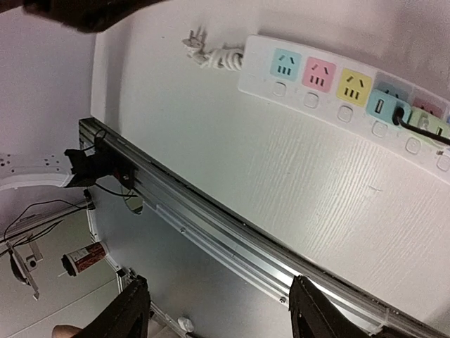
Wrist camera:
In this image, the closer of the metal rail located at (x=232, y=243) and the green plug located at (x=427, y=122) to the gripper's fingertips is the green plug.
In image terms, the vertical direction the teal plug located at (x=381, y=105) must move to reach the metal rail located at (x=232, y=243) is down.
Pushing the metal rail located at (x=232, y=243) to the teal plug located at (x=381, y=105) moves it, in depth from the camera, closer
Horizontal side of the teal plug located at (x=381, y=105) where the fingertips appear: left
